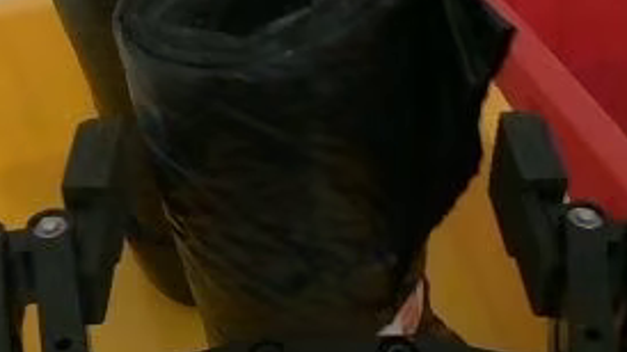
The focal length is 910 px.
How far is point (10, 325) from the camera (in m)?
0.124
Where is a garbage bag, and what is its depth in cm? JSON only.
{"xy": [312, 67], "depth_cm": 11.7}
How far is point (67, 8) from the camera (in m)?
0.224
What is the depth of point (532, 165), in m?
0.151
